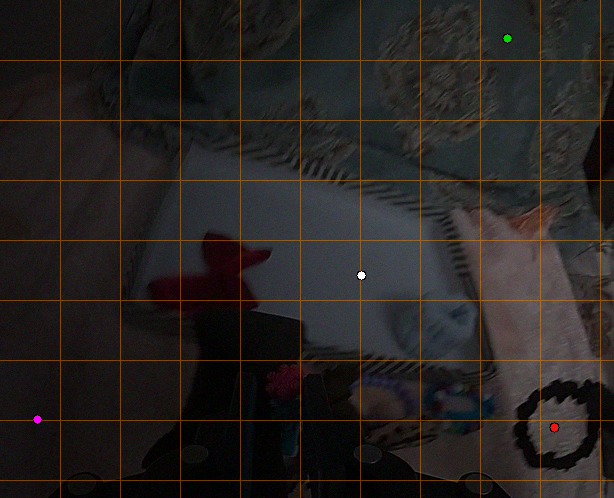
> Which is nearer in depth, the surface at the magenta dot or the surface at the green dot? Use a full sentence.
Comparing the surface at the magenta dot with the surface at the green dot, the nearer to the camera is the surface at the magenta dot.
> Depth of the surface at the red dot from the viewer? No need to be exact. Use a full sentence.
From the viewpoint of this photo, the surface at the red dot is 32 cm away.
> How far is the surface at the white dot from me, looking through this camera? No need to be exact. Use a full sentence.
The distance between the lens and the surface at the white dot is 36 cm.
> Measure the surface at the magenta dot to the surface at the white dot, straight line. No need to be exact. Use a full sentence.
The estimated distance from the surface at the white dot to the surface at the magenta dot is 31 cm.
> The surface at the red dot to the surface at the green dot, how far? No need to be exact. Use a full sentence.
As the crow flies, the surface at the red dot to the surface at the green dot is 54 cm.
